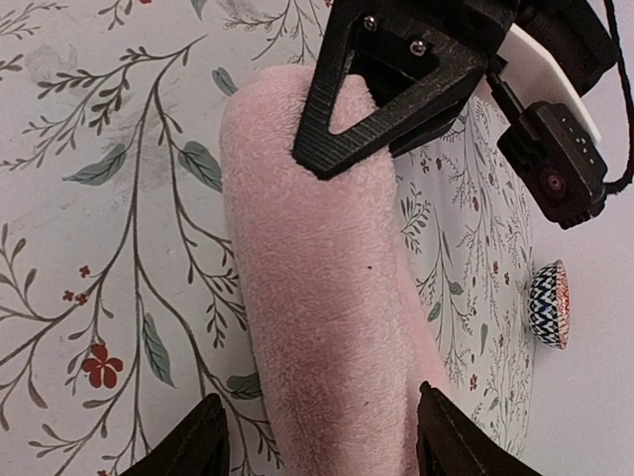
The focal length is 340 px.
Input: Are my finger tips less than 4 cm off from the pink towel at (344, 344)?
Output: Yes
